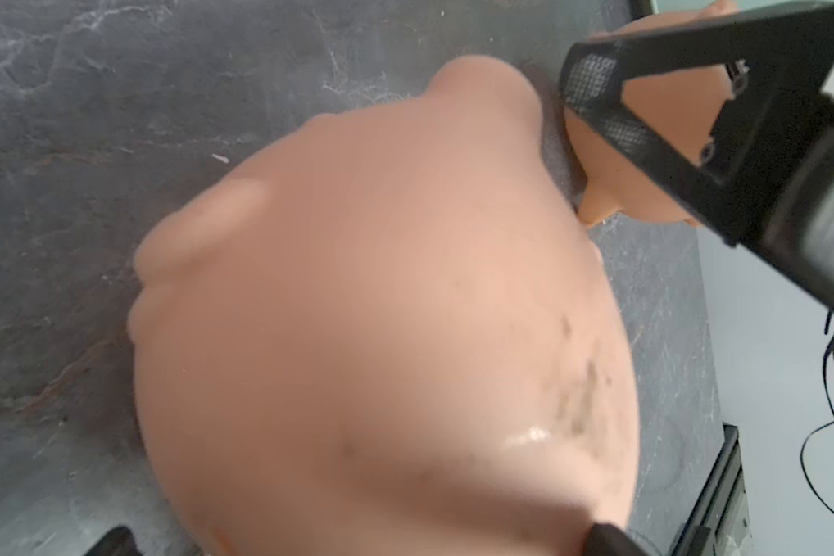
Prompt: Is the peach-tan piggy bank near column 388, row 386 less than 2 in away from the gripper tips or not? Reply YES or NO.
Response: YES.

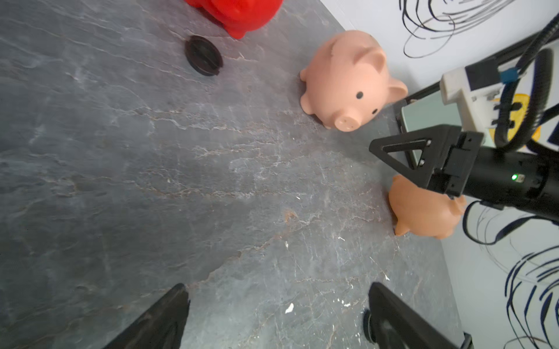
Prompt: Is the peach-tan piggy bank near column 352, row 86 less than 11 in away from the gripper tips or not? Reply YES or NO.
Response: YES.

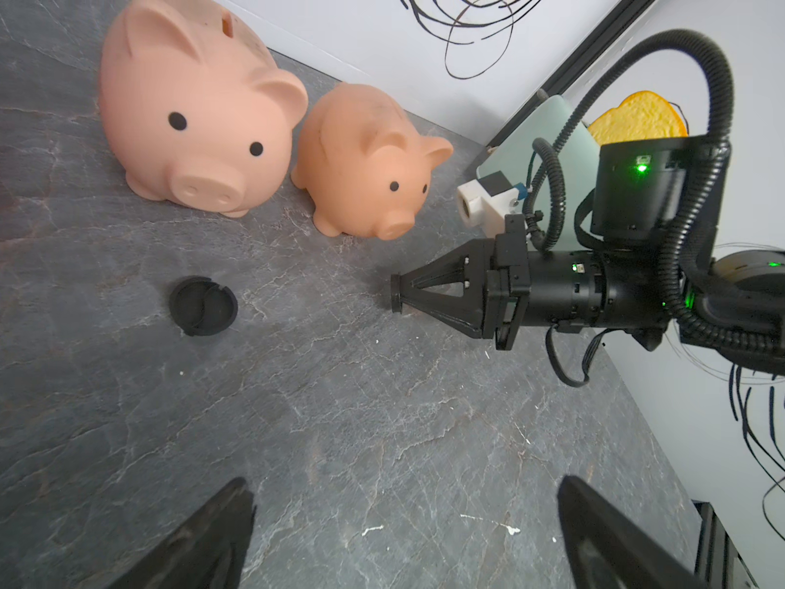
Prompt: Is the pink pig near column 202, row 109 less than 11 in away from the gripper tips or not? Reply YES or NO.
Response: YES.

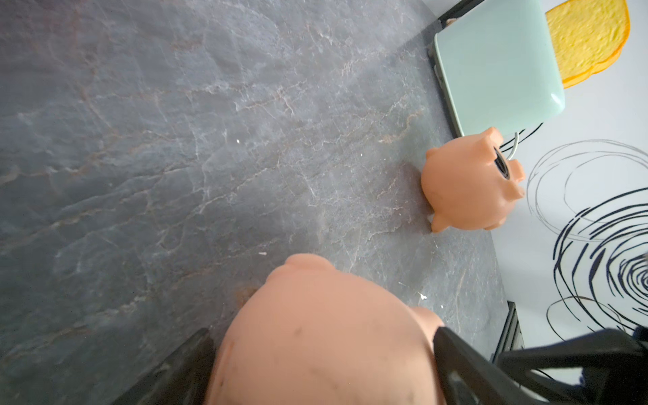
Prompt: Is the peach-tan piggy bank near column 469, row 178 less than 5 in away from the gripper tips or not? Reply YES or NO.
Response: NO.

